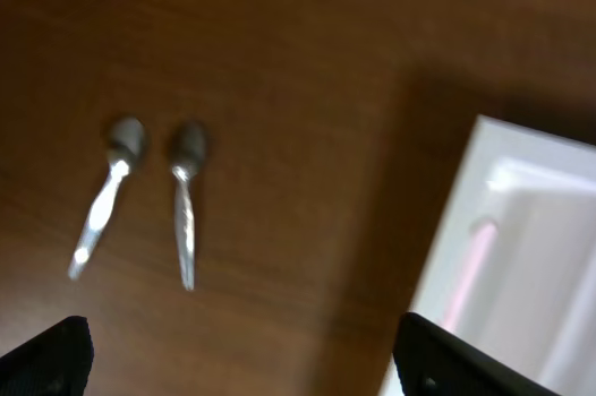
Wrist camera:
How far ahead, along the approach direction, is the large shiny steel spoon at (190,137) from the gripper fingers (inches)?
Roughly 7.9in ahead of the tips.
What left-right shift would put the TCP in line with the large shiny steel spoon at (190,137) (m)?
Should be 0.041m to the left.
